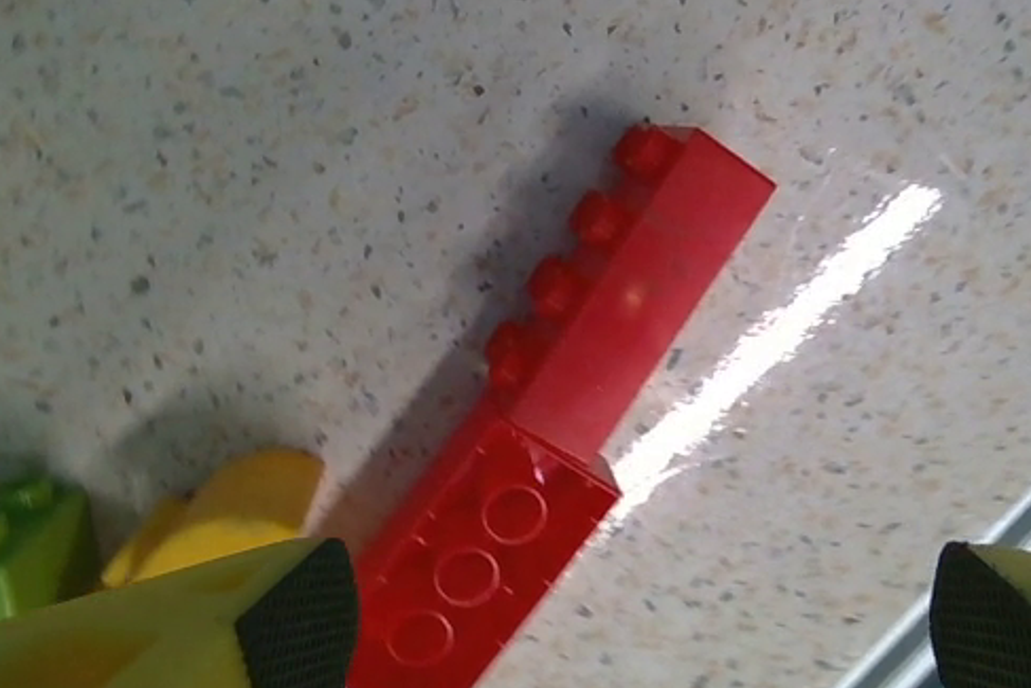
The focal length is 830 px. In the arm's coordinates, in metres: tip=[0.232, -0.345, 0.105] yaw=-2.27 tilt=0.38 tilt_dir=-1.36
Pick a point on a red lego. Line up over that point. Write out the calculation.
Red lego: at (612, 303)
Spot straight below the gripper: (567, 414)
Gap right in the picture ≈ 0.008 m
Gap up in the picture ≈ 0.021 m
Picture right, in the arm's axes = (cos(yaw), sin(yaw)) = (cos(-2.27), sin(-2.27)) = (-0.644, -0.765)
Picture up, in the arm's axes = (-sin(yaw), cos(yaw)) = (0.765, -0.644)
Move = gap right × picture right + gap up × picture up = 0.008 × (-0.644, -0.765) + 0.021 × (0.765, -0.644) = (0.011, -0.020) m
Target = tip + move = (0.232, -0.345) + (0.011, -0.020) = (0.243, -0.365) m
Distance to move = √(0.011² + (-0.020)²) = 0.023 m
Lined up to begin with (within 0.02 m)? 0.023 ≥ 0.02, so no
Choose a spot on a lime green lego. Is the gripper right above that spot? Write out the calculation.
Lime green lego: at (24, 532)
Spot straight below the gripper: (567, 414)
Gap right in the picture ≈ -0.097 m
Gap up in the picture ≈ -0.019 m
Picture right, in the arm's axes = (cos(yaw), sin(yaw)) = (cos(-2.27), sin(-2.27)) = (-0.644, -0.765)
Picture up, in the arm's axes = (-sin(yaw), cos(yaw)) = (0.765, -0.644)
Move = gap right × picture right + gap up × picture up = -0.097 × (-0.644, -0.765) + (-0.019) × (0.765, -0.644) = (0.048, 0.086) m
Target = tip + move = (0.232, -0.345) + (0.048, 0.086) = (0.280, -0.259) m
Distance to move = √(0.048² + 0.086²) = 0.098 m
Lined up (within 0.02 m)? 0.098 ≥ 0.02, so no
